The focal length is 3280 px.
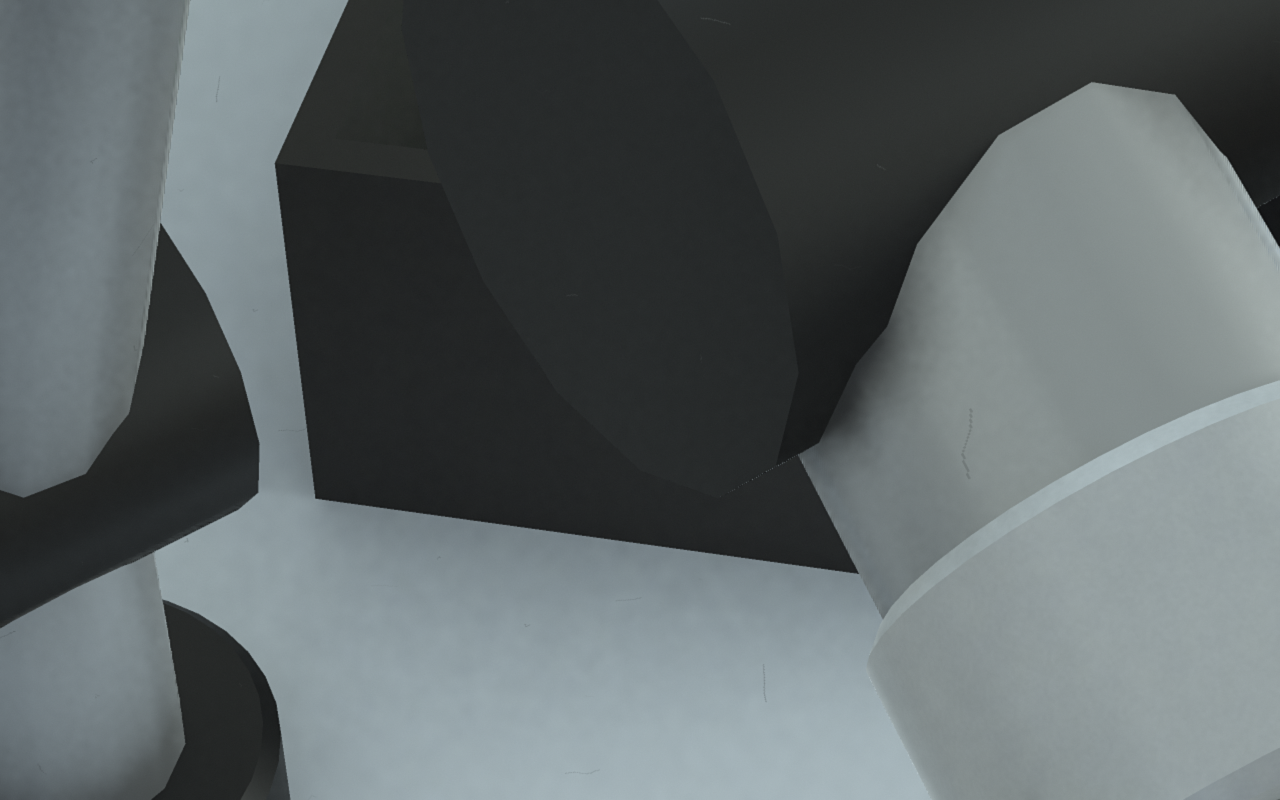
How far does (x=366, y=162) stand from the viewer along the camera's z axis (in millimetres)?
825

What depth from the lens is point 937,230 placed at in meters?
0.384

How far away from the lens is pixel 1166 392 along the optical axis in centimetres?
37.5

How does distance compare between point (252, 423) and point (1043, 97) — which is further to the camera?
point (252, 423)

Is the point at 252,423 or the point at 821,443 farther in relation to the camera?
the point at 252,423

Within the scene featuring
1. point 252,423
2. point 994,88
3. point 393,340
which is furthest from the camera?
point 393,340

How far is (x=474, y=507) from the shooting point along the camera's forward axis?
89.7 cm

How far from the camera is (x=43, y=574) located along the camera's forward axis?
70.4cm

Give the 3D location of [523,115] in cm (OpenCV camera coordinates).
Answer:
(-1.5, -3.6, 41.2)

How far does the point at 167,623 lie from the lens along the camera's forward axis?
0.828 metres

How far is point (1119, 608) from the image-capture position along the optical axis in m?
0.363

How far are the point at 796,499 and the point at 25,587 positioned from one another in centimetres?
24.0

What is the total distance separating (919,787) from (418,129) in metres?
0.236

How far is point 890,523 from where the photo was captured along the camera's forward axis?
39.0 centimetres

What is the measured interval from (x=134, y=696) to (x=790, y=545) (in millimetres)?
201

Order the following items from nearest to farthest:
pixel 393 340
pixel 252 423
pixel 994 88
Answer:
pixel 994 88, pixel 252 423, pixel 393 340

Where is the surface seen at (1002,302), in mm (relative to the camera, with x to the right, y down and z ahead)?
(42, -11, 380)

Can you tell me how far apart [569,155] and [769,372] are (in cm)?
4.1

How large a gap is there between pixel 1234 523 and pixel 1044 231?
0.042 metres

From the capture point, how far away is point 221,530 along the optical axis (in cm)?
90.0

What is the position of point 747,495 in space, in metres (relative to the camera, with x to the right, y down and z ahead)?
(0.029, 0.025, 0.872)

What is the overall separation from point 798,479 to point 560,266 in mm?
447

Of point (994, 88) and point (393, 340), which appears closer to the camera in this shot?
point (994, 88)
